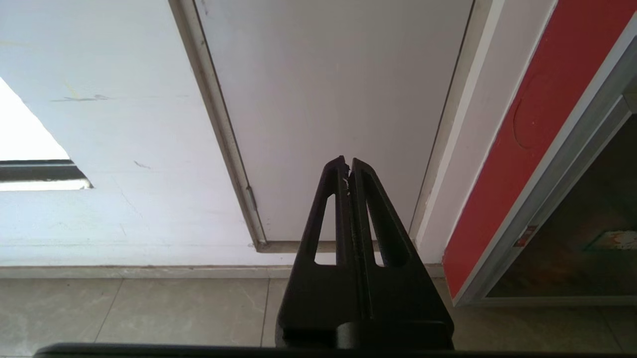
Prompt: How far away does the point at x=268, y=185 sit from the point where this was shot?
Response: Approximately 95.7 centimetres

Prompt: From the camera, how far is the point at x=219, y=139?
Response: Approximately 80.2 centimetres

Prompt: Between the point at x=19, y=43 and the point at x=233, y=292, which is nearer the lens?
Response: The point at x=19, y=43

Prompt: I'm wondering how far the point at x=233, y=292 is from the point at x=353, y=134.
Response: Approximately 81.4 centimetres

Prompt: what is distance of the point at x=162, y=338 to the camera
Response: Approximately 113.5 centimetres

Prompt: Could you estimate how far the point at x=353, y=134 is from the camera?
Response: Approximately 81.4 centimetres

